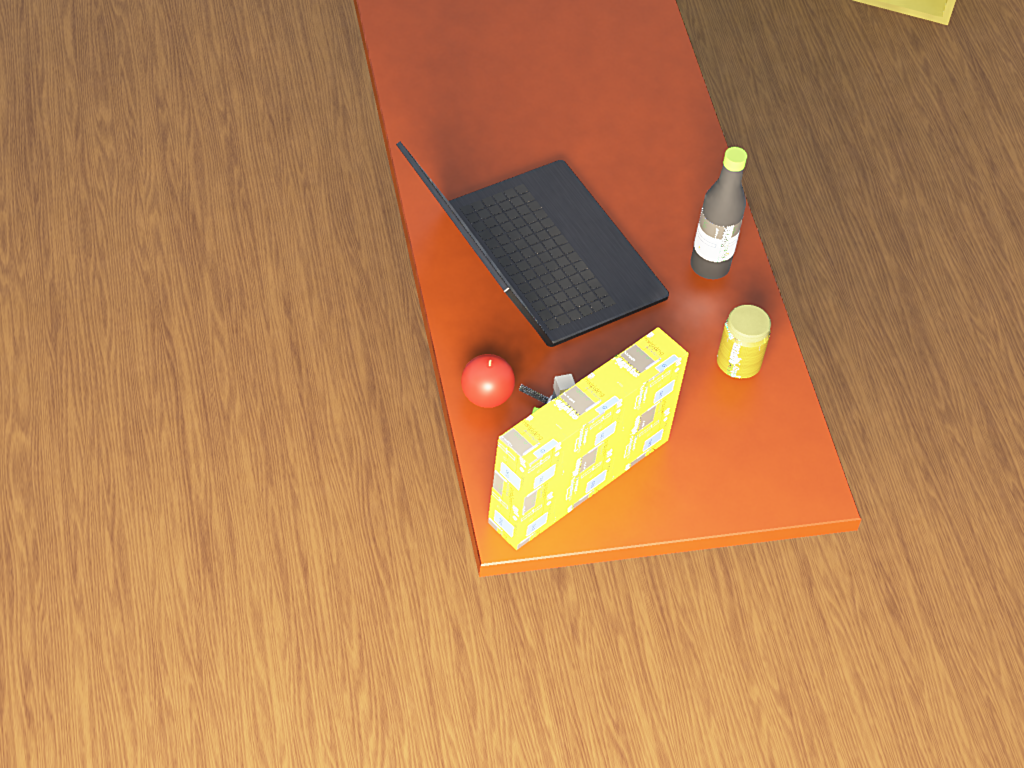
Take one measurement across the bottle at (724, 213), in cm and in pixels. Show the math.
Physical span ≈ 6.0 cm
Endpoints: (702, 207), (742, 218)
Span in the image = sqrt((742 - 702)^2 + (218 - 207)^2) = 41 px
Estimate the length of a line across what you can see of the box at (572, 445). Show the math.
Physical span ≈ 31.7 cm
Endpoints: (490, 506), (685, 364)
Span in the image = sqrt((685 - 490)^2 + (506 - 364)^2) = 241 px
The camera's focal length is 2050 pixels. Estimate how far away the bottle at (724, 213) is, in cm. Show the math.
Depth = focal length * physical span / span in the image = 2050 * 6.0 / 41 = 300.0 cm
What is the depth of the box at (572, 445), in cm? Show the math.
Depth = focal length * physical span / span in the image = 2050 * 31.7 / 241 = 269.6 cm
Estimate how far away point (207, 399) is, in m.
3.730
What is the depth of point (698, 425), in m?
2.850
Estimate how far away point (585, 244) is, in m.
3.025
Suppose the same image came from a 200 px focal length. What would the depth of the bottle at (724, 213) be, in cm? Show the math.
Depth = focal length * physical span / span in the image = 200 * 6.0 / 41 = 29.3 cm
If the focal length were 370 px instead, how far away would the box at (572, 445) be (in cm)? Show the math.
Depth = focal length * physical span / span in the image = 370 * 31.7 / 241 = 48.7 cm
